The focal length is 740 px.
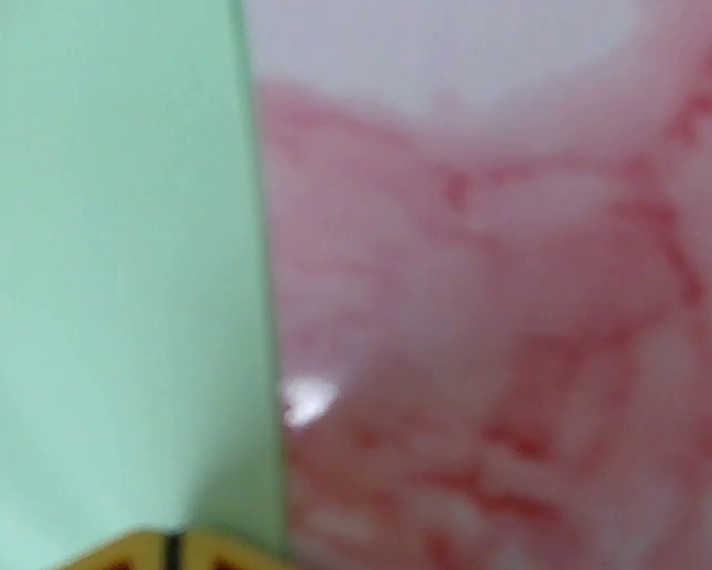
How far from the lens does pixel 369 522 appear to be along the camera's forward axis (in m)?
0.08

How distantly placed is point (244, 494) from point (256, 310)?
2.5cm

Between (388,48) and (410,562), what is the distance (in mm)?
54

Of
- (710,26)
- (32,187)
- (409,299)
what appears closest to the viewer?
(710,26)

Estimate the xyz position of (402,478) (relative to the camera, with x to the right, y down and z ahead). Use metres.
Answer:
(0.005, 0.020, 0.076)

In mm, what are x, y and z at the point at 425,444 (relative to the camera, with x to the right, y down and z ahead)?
(7, 16, 74)

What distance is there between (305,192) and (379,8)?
0.066 ft

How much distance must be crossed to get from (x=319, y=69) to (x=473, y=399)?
0.04 metres

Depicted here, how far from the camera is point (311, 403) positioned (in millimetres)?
80

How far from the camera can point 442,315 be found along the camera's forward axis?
69 mm

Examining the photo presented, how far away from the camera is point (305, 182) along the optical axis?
0.07 m

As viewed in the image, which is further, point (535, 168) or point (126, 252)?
point (126, 252)

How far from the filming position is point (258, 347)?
82mm

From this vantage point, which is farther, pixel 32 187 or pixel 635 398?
pixel 32 187

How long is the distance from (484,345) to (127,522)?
2.55 inches

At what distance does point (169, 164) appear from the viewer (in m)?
0.08

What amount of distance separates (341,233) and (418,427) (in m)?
0.02

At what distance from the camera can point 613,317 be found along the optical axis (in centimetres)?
6.1

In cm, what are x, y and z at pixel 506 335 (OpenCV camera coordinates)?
(1.4, 0.5, 6.6)

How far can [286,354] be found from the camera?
8.0cm

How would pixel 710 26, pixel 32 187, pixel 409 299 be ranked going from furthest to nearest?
pixel 32 187, pixel 409 299, pixel 710 26

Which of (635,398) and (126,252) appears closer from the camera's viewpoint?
(635,398)

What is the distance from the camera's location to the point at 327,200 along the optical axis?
7.3 cm
